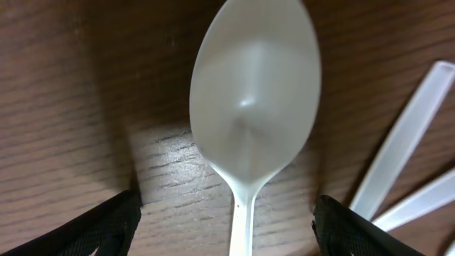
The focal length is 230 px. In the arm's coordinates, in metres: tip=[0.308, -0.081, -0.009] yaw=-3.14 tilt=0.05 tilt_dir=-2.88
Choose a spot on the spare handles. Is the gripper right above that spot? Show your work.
Spare handles: pixel (402, 142)
Where the gripper would land: (224, 203)
Offset right in the image ≈ 0.067 m
Offset up in the image ≈ 0.031 m
Image right, in the arm's axes = (cos(yaw), sin(yaw)) = (cos(-3.14), sin(-3.14)) = (-1.000, -0.002)
Image up, in the arm's axes = (-sin(yaw), cos(yaw)) = (0.002, -1.000)
Move = offset right × image right + offset up × image up = 0.067 × (-1.000, -0.002) + 0.031 × (0.002, -1.000) = (-0.067, -0.031) m
Target = tip + move = (0.308, -0.081) + (-0.067, -0.031) = (0.241, -0.112) m
Length of the move = √((-0.067)² + (-0.031)²) = 0.074 m
Lined up (within 0.02 m)? 0.074 ≥ 0.02, so no
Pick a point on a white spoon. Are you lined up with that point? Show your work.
White spoon: pixel (252, 120)
Where the gripper would land: (224, 203)
Offset right in the image ≈ 0.009 m
Offset up in the image ≈ 0.041 m
Image right, in the arm's axes = (cos(yaw), sin(yaw)) = (cos(-3.14), sin(-3.14)) = (-1.000, -0.002)
Image up, in the arm's axes = (-sin(yaw), cos(yaw)) = (0.002, -1.000)
Move = offset right × image right + offset up × image up = 0.009 × (-1.000, -0.002) + 0.041 × (0.002, -1.000) = (-0.009, -0.041) m
Target = tip + move = (0.308, -0.081) + (-0.009, -0.041) = (0.299, -0.122) m
Length of the move = √((-0.009)² + (-0.041)²) = 0.042 m
Lined up (within 0.02 m)? 0.042 ≥ 0.02, so no
